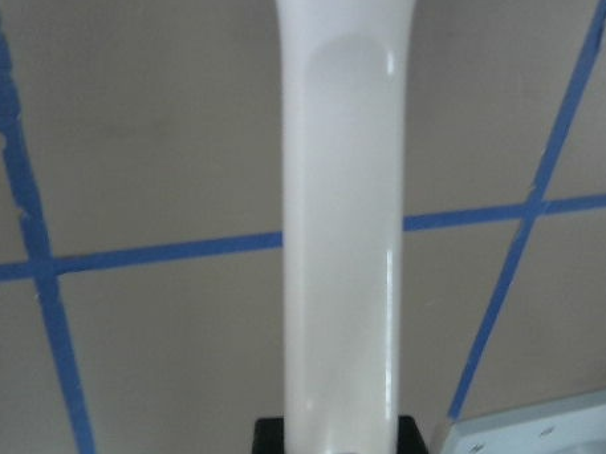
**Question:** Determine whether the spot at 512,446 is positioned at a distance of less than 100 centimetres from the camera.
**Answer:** Yes.

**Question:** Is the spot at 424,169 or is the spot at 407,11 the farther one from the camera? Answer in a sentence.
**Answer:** I think the spot at 424,169.

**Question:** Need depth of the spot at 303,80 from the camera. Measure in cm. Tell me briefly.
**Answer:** Depth: 11.6 centimetres.

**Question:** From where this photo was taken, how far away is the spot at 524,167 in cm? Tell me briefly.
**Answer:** Maybe 30.9 centimetres.

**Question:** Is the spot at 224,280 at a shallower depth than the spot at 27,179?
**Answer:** No.

